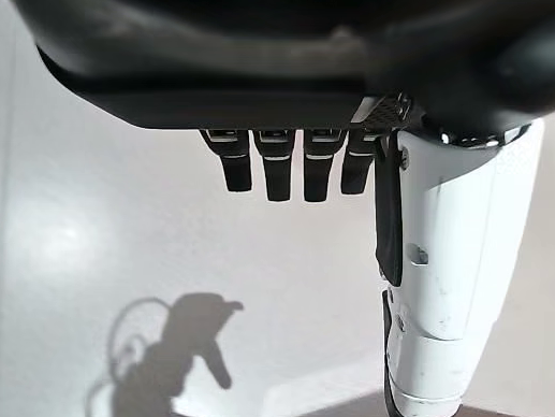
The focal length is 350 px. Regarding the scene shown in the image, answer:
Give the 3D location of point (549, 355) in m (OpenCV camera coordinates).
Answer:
(0.666, 0.360, 0.797)

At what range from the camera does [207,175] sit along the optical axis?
76.7cm

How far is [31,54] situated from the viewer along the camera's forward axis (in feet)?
2.636

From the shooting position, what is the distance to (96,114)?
30.40 inches

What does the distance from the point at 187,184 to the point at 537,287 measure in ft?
3.052

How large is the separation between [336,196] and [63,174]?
563mm

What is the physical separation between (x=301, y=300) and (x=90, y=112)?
59.1 cm

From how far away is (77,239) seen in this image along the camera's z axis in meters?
0.640

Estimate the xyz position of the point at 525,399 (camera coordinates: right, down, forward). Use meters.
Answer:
(0.558, 0.429, 0.731)

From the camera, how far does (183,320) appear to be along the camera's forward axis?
0.617m

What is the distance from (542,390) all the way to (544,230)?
1.515 ft

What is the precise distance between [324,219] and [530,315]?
1.941 ft

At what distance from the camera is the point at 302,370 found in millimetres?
626

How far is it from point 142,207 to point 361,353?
0.515 metres

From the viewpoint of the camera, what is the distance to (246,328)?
0.636 metres

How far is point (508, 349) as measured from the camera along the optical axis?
776mm

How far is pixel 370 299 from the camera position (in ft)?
2.388

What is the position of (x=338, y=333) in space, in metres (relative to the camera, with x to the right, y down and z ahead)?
(0.121, 0.248, 0.675)
